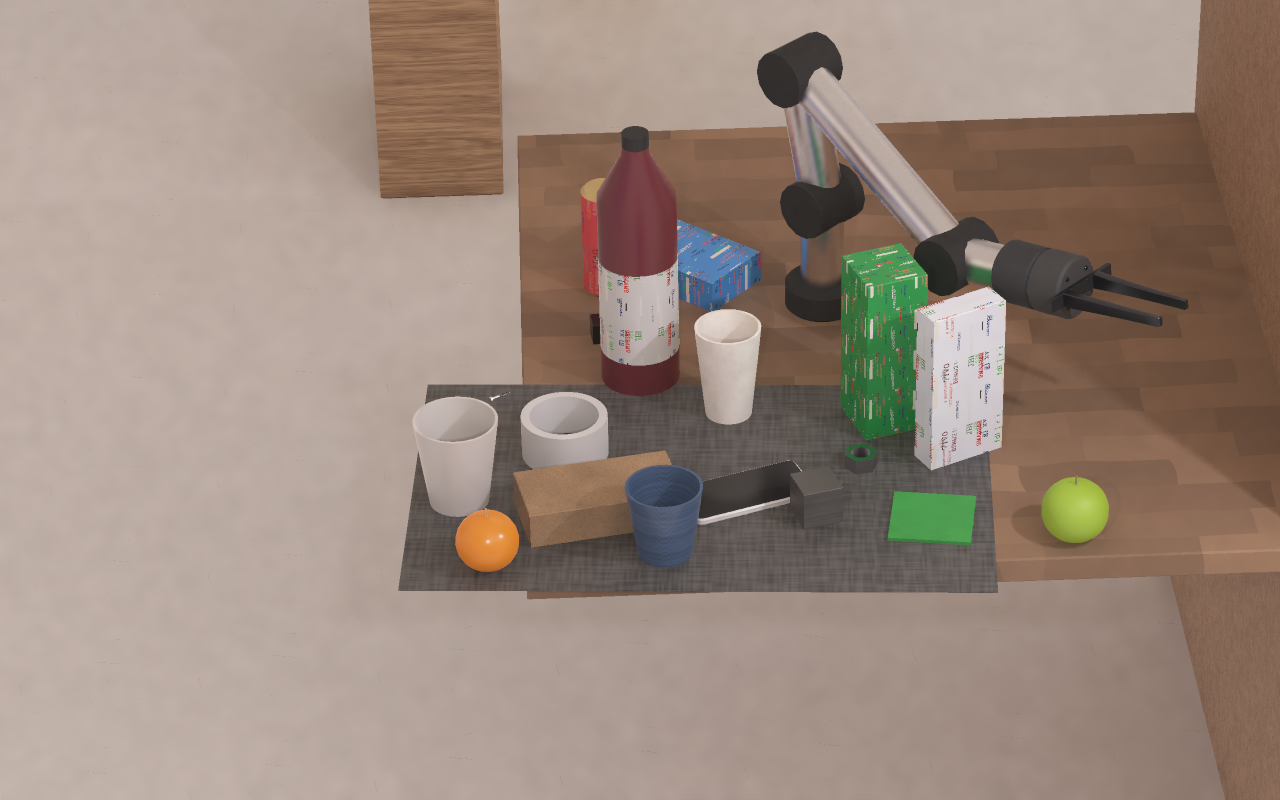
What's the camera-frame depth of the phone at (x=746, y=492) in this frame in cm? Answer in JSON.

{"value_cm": 448}

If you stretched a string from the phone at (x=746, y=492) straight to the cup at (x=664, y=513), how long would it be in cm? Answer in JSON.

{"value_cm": 18}

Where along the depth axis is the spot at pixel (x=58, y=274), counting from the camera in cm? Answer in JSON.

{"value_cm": 626}

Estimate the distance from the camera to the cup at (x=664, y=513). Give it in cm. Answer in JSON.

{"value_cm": 433}

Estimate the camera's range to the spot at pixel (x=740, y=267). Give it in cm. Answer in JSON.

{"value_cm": 482}

